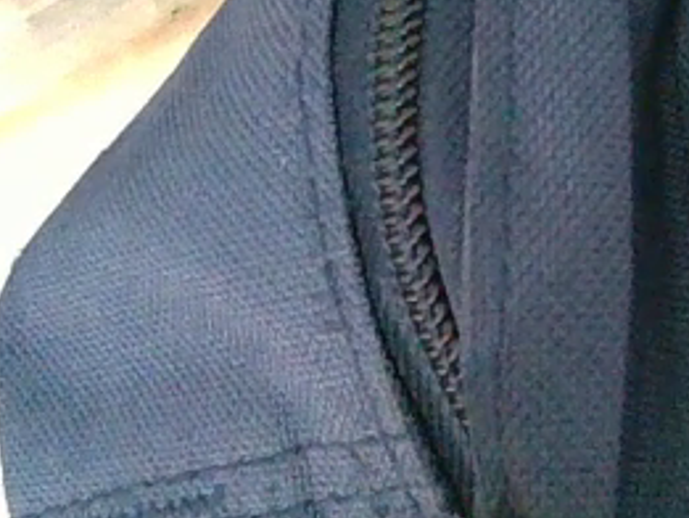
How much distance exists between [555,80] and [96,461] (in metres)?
0.062

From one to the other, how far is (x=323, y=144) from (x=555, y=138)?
1.00 inches

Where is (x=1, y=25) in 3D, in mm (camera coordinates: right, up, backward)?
(-55, 39, -182)

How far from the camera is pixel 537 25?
8.8 centimetres

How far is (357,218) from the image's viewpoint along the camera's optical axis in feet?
0.326

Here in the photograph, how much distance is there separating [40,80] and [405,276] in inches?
4.28

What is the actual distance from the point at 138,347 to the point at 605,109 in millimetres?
55

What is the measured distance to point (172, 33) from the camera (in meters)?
0.188

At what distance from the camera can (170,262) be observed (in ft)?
0.362

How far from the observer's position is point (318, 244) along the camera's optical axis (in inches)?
3.97

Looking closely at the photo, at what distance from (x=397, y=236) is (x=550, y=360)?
21mm

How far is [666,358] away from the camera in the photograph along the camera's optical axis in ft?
0.348

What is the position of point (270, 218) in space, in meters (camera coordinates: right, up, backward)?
(-0.007, 0.004, -0.104)

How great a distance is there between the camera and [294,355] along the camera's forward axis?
0.336 feet

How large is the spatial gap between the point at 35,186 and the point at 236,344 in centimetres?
8.9

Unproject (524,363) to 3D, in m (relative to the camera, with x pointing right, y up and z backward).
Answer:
(0.014, -0.008, -0.081)

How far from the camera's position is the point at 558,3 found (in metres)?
0.089

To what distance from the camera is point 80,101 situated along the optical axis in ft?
0.607
